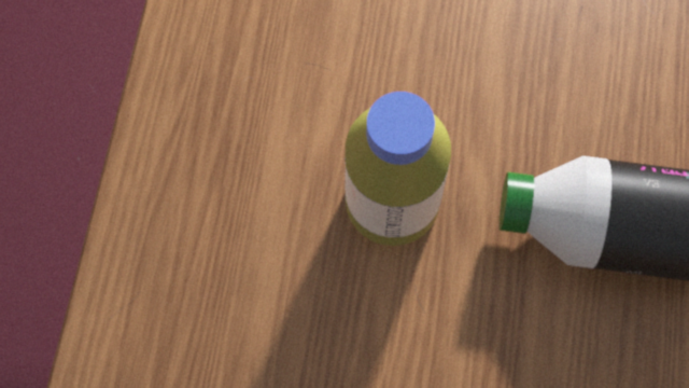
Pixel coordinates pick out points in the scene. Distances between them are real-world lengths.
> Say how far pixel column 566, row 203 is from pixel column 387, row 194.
91 mm.
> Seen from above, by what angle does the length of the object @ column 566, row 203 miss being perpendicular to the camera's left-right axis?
81°.
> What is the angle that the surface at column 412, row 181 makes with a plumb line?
30°.
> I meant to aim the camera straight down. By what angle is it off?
20°.
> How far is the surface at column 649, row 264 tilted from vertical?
18°.
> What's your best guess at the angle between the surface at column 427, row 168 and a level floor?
60°.
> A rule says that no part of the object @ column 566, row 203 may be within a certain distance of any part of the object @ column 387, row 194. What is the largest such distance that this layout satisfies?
31 mm.
